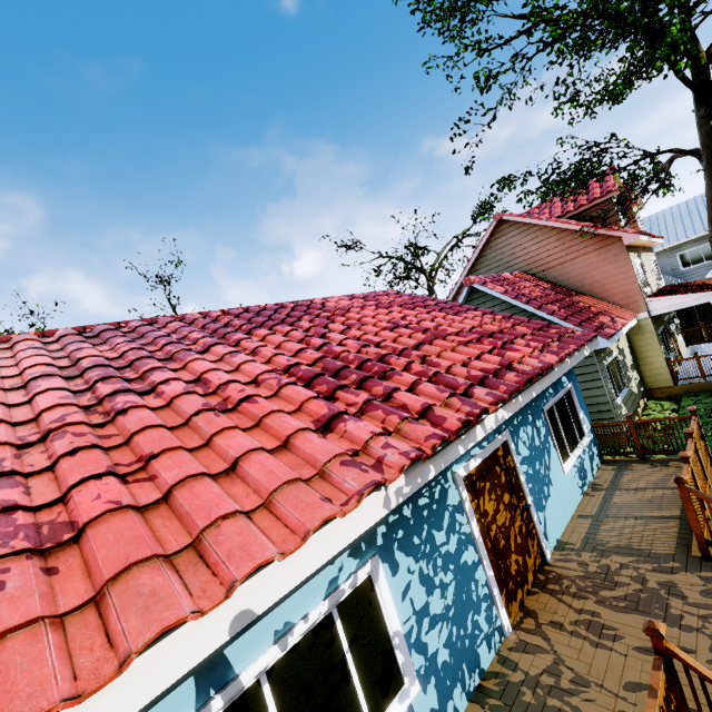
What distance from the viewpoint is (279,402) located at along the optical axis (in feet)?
14.3

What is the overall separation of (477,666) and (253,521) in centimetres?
369

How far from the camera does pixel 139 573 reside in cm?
210

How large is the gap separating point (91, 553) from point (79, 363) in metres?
3.57

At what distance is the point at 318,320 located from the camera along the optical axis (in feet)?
25.4

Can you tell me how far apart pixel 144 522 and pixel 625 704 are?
4850 mm

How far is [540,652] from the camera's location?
4.34 metres

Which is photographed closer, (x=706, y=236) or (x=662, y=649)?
(x=662, y=649)

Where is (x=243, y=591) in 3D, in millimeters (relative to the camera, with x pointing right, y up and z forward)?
(-694, -1446, 2188)

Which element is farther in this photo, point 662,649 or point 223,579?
point 662,649

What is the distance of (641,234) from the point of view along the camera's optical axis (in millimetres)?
14906

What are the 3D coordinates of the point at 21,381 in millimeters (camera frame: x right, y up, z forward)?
(-4105, -307, 4371)

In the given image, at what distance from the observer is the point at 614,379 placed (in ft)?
39.0

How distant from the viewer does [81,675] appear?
1689mm

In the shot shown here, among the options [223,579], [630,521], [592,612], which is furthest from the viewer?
[630,521]

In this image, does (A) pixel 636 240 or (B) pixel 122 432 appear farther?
(A) pixel 636 240

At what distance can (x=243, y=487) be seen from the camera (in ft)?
9.64

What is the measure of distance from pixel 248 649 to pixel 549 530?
5439mm

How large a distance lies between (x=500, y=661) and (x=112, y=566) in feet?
15.3

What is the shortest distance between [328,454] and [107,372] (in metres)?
3.30

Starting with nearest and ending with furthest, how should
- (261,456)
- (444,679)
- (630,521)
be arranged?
(261,456), (444,679), (630,521)

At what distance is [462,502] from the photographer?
4.76 meters

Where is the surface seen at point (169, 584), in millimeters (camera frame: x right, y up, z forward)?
(-1081, -1326, 2064)
